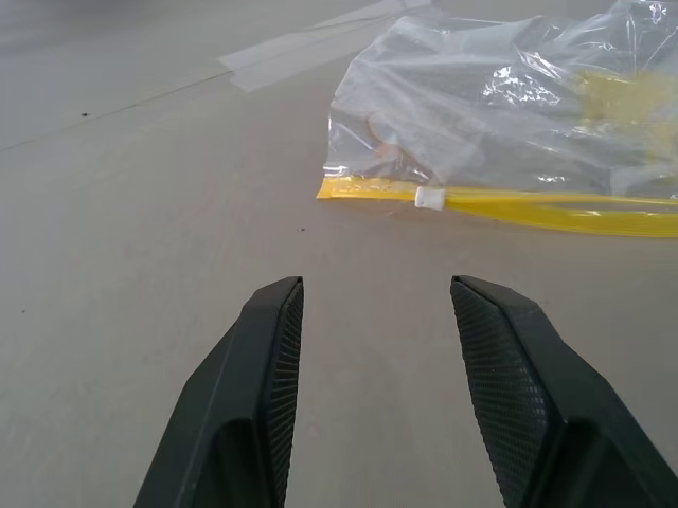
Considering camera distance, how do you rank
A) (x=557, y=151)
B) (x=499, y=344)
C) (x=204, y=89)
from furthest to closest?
(x=204, y=89)
(x=557, y=151)
(x=499, y=344)

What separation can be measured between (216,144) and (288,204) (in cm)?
6.8

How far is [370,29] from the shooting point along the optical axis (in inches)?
11.90

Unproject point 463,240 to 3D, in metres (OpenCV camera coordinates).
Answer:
(0.048, -0.006, 0.173)

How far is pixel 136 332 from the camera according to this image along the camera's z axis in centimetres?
15.7

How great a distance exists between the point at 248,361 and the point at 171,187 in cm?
16.9

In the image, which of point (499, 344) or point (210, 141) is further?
point (210, 141)

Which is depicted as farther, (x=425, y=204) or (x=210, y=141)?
(x=210, y=141)

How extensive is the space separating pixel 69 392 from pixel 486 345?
140 mm

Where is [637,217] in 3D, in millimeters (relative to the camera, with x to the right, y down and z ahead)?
(117, -16, 169)

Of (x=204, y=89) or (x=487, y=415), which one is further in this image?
(x=204, y=89)

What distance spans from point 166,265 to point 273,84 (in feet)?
0.479

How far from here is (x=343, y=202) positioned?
0.195m

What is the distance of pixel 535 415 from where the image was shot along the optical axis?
2.46 inches

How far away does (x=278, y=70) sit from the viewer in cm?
27.7

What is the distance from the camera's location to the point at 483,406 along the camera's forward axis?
0.081 metres

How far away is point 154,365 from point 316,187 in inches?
4.11

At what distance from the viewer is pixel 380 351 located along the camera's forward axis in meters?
0.133

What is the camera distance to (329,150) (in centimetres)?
21.7

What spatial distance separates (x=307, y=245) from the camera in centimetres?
18.0

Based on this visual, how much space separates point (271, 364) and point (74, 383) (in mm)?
117

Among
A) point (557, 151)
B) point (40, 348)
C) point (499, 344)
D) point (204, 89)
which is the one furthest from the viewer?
point (204, 89)

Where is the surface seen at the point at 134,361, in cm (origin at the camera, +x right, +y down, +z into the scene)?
(-7.5, 3.8, 15.0)
